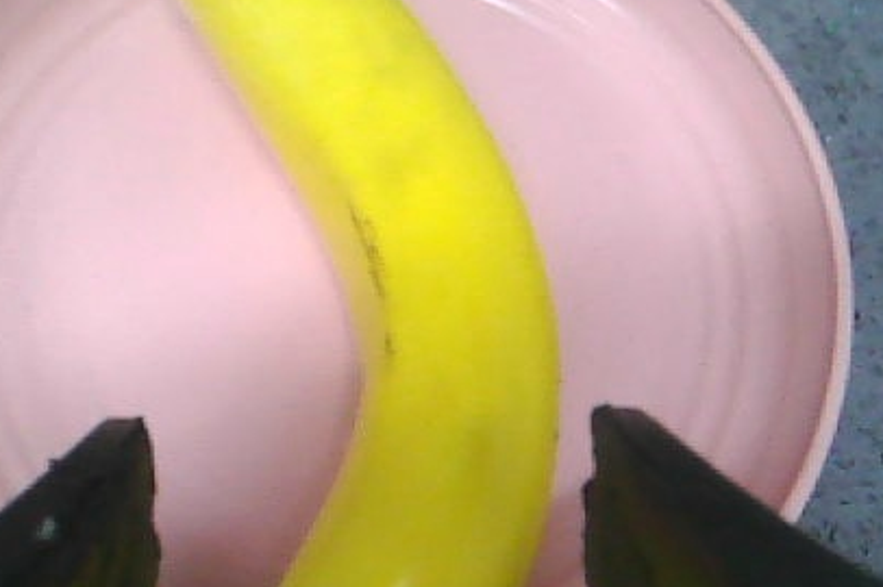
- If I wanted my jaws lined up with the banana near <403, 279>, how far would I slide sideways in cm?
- 0.8 centimeters to the right
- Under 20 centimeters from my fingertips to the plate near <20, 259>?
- yes
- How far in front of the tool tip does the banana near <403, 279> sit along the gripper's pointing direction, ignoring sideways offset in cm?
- 8.0 centimeters
